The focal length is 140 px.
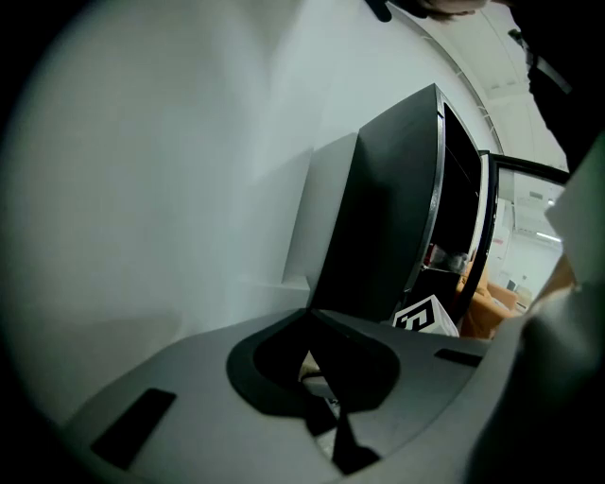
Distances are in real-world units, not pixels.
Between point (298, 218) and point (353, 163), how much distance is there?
1.010 ft

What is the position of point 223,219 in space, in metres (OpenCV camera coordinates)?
(-0.235, -0.055, 0.379)

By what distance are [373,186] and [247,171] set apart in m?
0.359

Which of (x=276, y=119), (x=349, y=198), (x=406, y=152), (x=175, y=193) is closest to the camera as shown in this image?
(x=406, y=152)

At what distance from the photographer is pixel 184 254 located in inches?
14.15

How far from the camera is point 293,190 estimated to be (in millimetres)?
425

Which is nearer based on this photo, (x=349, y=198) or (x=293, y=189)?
(x=293, y=189)

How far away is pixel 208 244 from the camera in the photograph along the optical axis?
0.379 meters

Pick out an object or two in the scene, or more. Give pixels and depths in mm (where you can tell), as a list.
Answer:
- tall black cabinet (388, 209): 312 mm
- white wall (143, 190)

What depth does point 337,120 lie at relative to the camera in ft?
1.525

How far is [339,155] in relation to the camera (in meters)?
0.503

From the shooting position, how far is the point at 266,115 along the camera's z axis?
0.329 m

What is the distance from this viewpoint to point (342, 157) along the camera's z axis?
0.507 m

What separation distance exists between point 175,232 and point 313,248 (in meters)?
0.479

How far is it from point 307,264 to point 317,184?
313 millimetres

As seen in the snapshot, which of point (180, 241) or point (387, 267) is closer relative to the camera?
point (387, 267)

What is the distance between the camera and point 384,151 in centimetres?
34.2

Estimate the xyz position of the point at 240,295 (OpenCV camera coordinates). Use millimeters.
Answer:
(-216, 192, 438)
